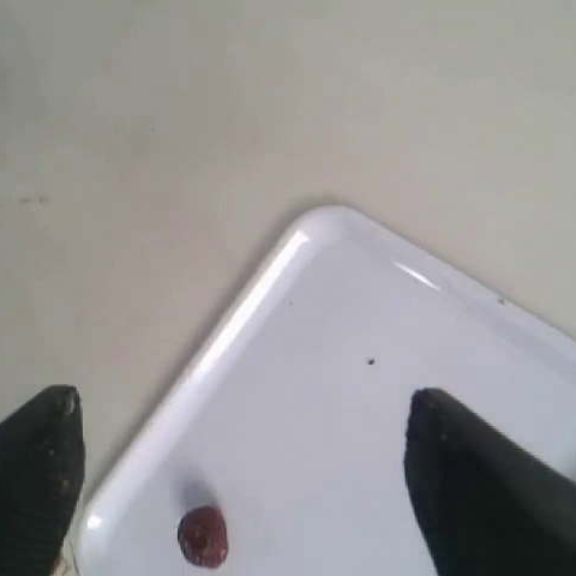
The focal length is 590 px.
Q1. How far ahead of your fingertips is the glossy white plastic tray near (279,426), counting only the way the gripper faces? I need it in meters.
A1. 0.158m

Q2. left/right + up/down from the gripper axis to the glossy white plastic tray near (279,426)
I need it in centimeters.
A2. right by 2.0cm, down by 11.5cm

